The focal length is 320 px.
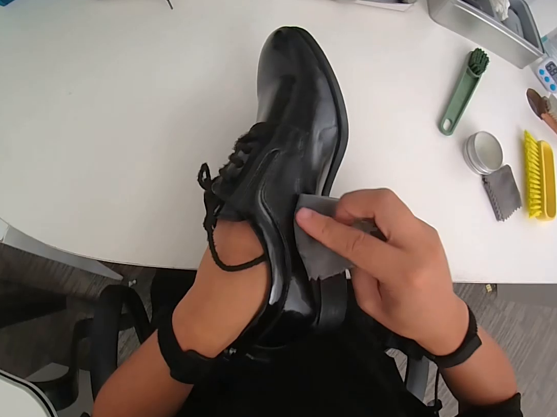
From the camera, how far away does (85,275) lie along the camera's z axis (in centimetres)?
94.7

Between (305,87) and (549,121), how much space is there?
0.485 m

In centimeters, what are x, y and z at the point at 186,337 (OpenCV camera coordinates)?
(-6.9, 9.4, 21.3)

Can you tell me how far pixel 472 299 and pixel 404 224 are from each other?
3.807ft

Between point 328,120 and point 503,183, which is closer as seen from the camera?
point 328,120

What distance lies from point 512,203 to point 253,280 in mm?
382

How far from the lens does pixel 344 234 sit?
0.201m

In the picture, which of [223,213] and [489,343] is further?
[489,343]

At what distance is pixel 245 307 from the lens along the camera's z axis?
0.217 metres

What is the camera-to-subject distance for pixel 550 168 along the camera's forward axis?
1.185ft

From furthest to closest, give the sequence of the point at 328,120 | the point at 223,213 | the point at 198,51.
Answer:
the point at 198,51 > the point at 328,120 > the point at 223,213

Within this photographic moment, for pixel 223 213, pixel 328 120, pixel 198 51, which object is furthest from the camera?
pixel 198 51

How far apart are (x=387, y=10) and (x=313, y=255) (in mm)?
409

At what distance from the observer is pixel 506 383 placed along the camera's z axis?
249 millimetres

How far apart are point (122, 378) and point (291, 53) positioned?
1.073 ft

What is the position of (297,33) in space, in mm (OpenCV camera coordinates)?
(16, -163, 258)

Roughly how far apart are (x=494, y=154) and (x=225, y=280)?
1.252 feet

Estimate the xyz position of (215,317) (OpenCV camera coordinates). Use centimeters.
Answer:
(-4.6, 7.8, 21.3)

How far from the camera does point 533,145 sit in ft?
1.200

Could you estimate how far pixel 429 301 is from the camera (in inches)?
7.40

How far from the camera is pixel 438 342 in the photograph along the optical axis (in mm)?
216

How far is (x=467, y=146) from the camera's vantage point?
357 millimetres
